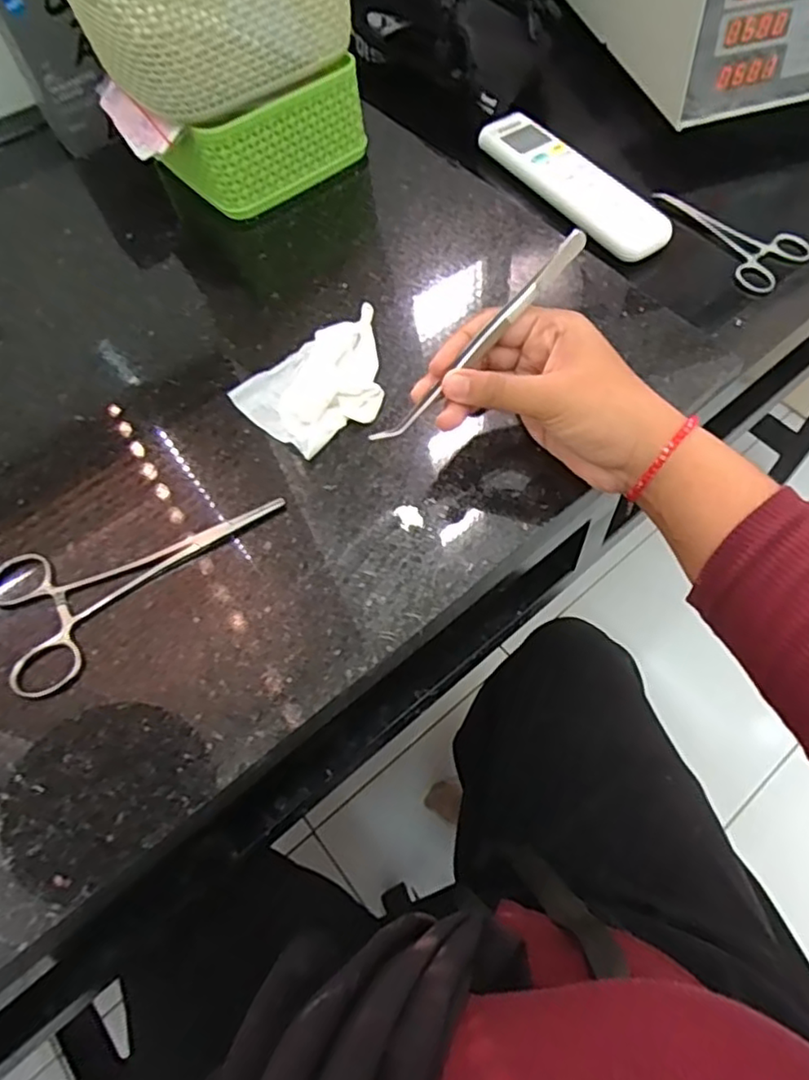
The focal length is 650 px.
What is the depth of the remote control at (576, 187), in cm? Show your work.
Opposite edges: (492, 121), (659, 251)
Actual size across the view ≈ 16.2 cm
Size in pixels = √((659 - 492)² + (251 - 121)²) = 212 px
Depth = focal length × actual size / size in pixels = 650 × 16.2 / 212 = 49.7 cm
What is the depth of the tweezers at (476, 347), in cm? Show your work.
Opposite edges: (586, 235), (383, 440)
Actual size across the view ≈ 14.3 cm
Size in pixels = √((586 - 383)² + (440 - 235)²) = 289 px
Depth = focal length × actual size / size in pixels = 650 × 14.3 / 289 = 32.2 cm
